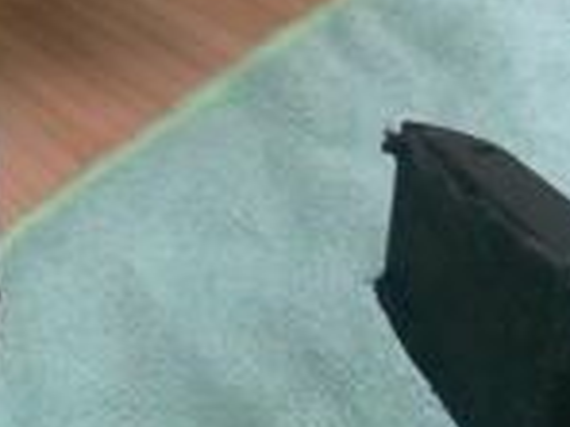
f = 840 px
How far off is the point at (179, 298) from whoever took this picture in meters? 0.168
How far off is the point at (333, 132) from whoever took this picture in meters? 0.194
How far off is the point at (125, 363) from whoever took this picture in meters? 0.159
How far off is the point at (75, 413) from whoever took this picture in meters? 0.153
